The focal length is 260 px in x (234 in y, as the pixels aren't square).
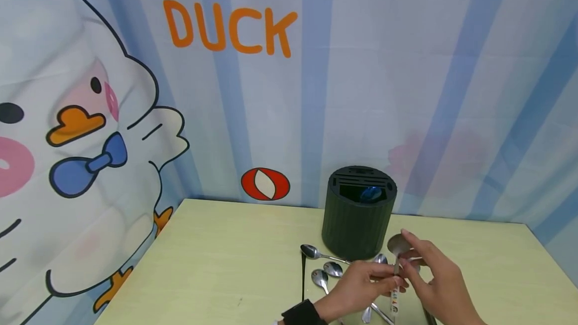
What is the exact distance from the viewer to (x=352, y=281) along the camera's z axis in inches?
16.52

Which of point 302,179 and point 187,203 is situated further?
point 187,203

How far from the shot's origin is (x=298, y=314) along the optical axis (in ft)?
1.35

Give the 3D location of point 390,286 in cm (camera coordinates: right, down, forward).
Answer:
(16.7, 22.4, 42.2)

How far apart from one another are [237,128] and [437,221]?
24.33 inches

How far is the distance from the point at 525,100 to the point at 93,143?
0.83 meters

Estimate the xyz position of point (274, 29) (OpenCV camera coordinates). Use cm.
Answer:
(-2.7, -27.5, 47.6)

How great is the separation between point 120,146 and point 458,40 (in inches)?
26.61

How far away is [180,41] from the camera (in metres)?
0.53

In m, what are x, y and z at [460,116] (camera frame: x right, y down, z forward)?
(0.375, -0.111, 0.543)

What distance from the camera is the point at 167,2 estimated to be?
0.49m

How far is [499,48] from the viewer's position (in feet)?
1.50

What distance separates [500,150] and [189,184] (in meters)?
0.83

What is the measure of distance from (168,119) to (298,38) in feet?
1.29

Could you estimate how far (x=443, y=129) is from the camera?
0.56 m

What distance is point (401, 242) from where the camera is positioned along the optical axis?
1.375ft

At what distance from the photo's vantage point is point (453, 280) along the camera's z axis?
359mm

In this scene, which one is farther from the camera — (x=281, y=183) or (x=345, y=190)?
(x=281, y=183)

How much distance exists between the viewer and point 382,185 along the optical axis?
0.56 metres

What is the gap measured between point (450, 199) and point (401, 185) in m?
0.14

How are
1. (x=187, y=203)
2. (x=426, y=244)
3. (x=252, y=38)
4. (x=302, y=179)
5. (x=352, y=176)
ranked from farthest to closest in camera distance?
(x=187, y=203) > (x=302, y=179) > (x=352, y=176) > (x=252, y=38) > (x=426, y=244)

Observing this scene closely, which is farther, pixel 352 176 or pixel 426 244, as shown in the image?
pixel 352 176

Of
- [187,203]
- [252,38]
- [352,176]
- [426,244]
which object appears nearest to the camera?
[426,244]
